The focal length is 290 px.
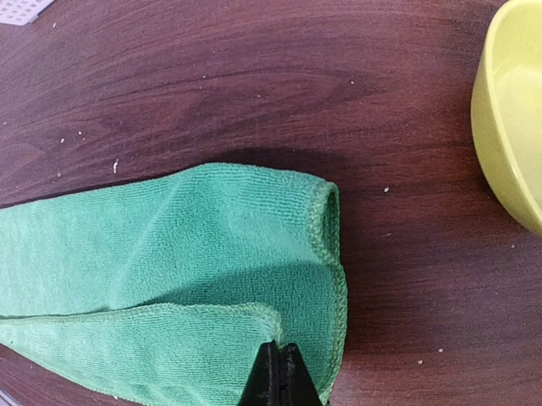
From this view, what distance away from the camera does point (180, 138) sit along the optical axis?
147mm

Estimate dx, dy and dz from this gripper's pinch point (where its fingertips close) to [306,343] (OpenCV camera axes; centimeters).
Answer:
(1.2, 1.1, 2.8)

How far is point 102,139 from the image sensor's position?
0.525 ft

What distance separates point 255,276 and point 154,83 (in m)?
0.127

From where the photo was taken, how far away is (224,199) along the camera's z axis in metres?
0.125

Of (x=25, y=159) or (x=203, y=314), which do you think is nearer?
(x=203, y=314)

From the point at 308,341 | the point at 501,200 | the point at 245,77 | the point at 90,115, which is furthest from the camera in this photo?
the point at 90,115

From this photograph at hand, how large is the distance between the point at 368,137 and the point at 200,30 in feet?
0.391

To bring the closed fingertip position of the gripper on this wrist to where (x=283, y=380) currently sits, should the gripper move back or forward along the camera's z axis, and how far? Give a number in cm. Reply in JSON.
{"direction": "back", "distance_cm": 2.4}

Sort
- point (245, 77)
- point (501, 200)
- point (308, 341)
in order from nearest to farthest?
point (501, 200) < point (308, 341) < point (245, 77)

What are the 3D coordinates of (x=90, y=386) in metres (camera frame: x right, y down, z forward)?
(-0.135, 0.136, 0.148)

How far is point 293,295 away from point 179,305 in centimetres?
5.8

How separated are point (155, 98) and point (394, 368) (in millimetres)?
197

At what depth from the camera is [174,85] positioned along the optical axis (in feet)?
0.495

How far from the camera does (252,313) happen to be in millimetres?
121

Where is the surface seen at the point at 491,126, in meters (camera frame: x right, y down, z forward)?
(0.072, -0.025, 0.074)

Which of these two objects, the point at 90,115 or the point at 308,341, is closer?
the point at 308,341

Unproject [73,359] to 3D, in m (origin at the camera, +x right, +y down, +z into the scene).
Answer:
(-0.144, 0.113, 0.147)

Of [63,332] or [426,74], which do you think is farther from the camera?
[63,332]

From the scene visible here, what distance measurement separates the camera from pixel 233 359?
0.122 metres

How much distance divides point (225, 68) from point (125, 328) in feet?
0.514

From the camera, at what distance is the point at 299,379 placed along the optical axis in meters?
0.067

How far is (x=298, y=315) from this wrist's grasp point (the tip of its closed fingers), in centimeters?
3.1

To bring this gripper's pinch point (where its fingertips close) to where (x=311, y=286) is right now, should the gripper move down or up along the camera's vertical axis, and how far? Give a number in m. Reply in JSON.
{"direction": "up", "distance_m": 0.017}

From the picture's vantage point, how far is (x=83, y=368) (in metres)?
0.146

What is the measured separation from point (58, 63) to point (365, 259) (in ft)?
0.925

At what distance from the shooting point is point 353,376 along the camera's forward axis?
0.395 ft
